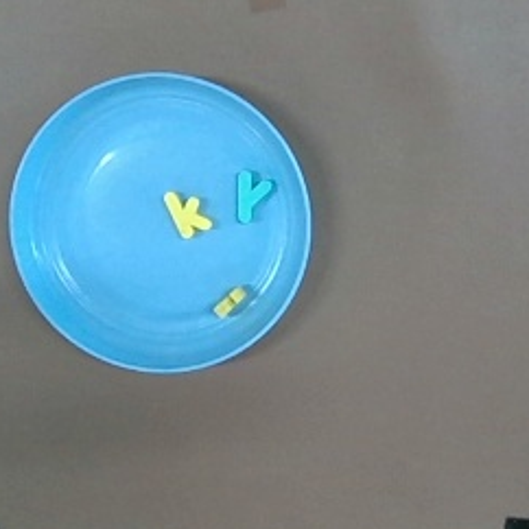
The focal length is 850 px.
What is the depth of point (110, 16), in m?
0.56
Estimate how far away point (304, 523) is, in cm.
59.8
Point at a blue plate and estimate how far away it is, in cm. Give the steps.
Pixel: (132, 289)
Endpoints: (9, 221), (309, 221)
Apparent span = 309 − 9 = 300 px
True span ≈ 19.6 cm
Depth = focal length × true span ÷ apparent span = 850 × 19.6 ÷ 300 = 55.5 cm
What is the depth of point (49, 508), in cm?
60.2
